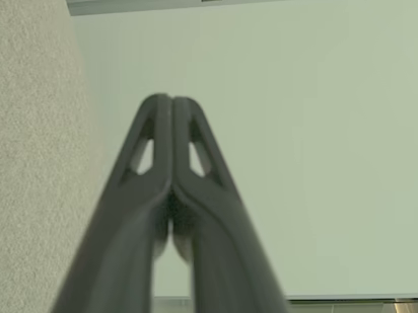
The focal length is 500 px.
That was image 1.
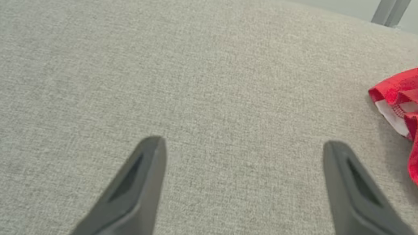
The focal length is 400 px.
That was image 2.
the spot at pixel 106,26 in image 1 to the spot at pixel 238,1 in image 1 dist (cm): 21.2
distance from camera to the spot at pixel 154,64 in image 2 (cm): 29.6
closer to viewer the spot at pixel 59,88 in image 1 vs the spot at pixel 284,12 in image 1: spot at pixel 59,88 in image 1
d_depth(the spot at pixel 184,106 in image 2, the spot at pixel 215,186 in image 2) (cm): 4.3
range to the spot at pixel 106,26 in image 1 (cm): 76.7
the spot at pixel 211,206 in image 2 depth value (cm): 21.4
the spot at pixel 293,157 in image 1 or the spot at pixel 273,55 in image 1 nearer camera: spot at pixel 273,55 in image 1
